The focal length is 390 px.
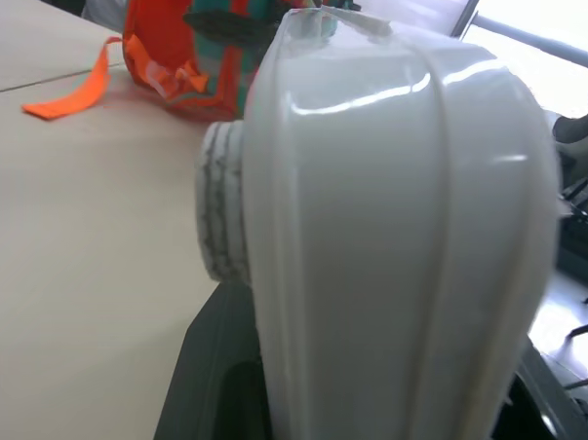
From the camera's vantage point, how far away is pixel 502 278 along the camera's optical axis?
2.11 inches

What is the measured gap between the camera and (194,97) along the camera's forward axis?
0.347 metres

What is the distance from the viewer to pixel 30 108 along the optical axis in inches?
11.45

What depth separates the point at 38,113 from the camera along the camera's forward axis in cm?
29.0

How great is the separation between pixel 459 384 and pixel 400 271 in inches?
0.90

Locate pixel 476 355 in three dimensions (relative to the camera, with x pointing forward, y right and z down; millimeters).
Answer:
(57, 27, 20)

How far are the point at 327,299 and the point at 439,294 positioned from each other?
0.016 m

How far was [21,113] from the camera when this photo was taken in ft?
0.954

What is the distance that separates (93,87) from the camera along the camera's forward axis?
346 mm

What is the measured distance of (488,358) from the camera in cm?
5.8

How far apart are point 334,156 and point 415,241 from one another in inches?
0.61

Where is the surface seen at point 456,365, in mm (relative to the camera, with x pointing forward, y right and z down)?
(57, 24, 22)

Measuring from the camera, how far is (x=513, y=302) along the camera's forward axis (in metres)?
0.055

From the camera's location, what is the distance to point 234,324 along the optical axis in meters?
0.064

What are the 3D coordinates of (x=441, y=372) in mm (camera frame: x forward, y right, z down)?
(57, 22, 23)
